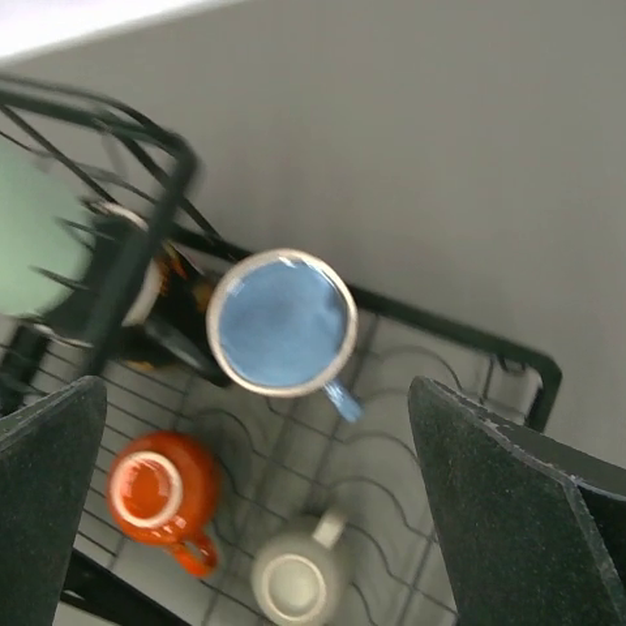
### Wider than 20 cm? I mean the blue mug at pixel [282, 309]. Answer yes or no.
no

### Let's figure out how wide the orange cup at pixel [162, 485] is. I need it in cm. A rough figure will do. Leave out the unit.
8

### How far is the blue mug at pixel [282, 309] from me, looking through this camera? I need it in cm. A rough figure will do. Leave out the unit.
34

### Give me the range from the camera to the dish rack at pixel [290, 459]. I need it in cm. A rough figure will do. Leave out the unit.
40

